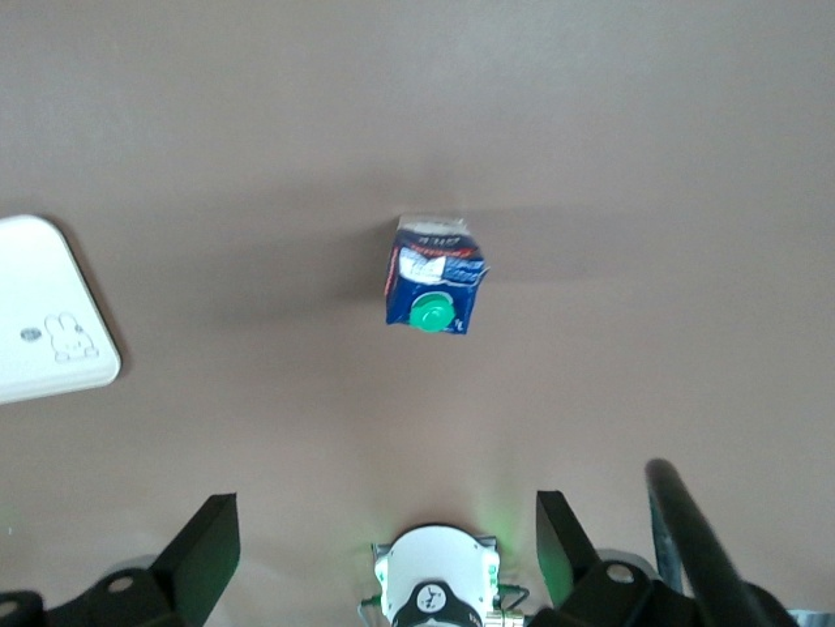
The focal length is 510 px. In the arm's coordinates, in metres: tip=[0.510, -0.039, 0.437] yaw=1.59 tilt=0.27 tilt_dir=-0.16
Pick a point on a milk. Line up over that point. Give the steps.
Milk: at (436, 281)
Spot straight below the gripper: (417, 282)
Gap right in the picture ~ 0.014 m
Gap up in the picture ~ 0.001 m
Picture right, in the arm's axes = (cos(yaw), sin(yaw)) = (cos(1.59), sin(1.59)) = (-0.019, 1.000)
Picture up, in the arm's axes = (-sin(yaw), cos(yaw)) = (-1.000, -0.019)
Move = gap right * picture right + gap up * picture up = 0.014 * (-0.019, 1.000) + 0.001 * (-1.000, -0.019) = (-0.001, 0.014) m
Target = tip + move = (0.510, -0.039) + (-0.001, 0.014) = (0.509, -0.025) m
Distance to move = sqrt((-0.001)**2 + 0.014**2) = 0.014 m
Lined up before moving (within 0.02 m)? 0.014 < 0.02, so yes
